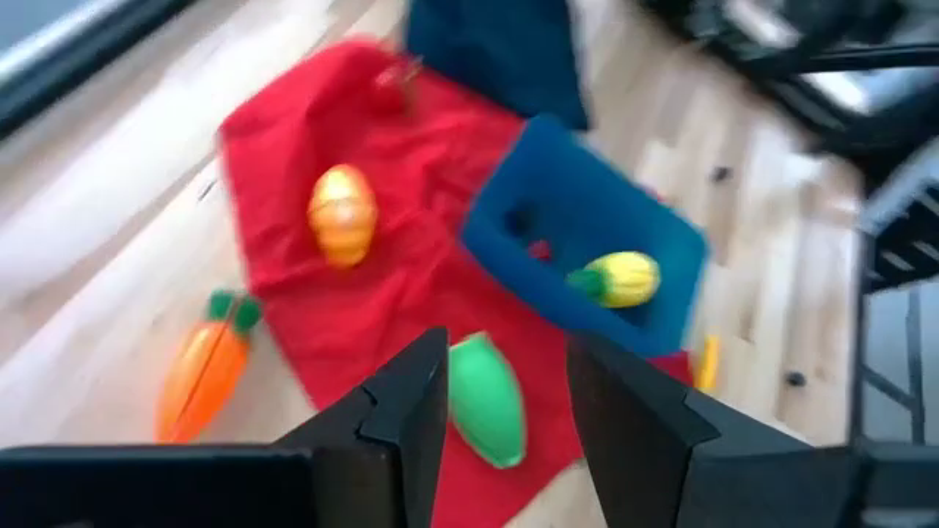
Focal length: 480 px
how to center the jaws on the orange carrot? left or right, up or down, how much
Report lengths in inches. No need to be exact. 6 inches to the left, 4 inches down
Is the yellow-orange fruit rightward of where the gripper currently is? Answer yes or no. No
